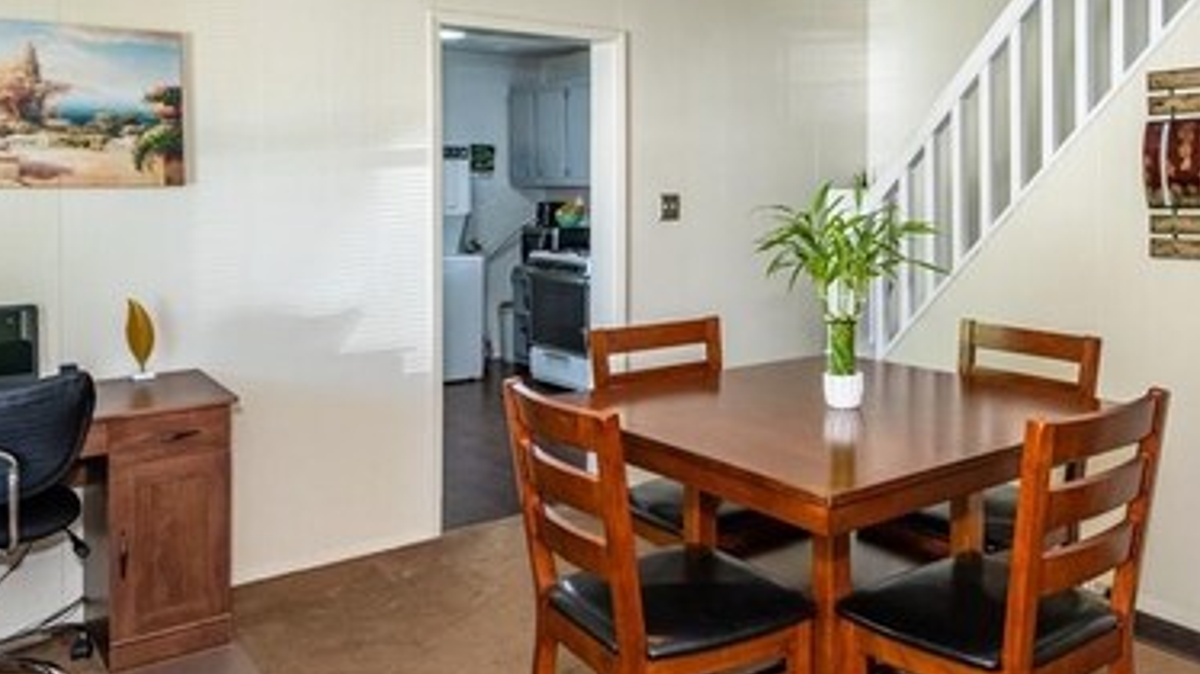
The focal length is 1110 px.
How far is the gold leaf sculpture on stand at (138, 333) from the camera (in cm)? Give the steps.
Opposite edges: (140, 300), (140, 380)
Physical size: about 24.9 cm
Size in the image = 380 - 300 = 80 px
Distance from the camera = focal length * physical size / size in the image = 1110 * 24.9 / 80 = 345.5 cm
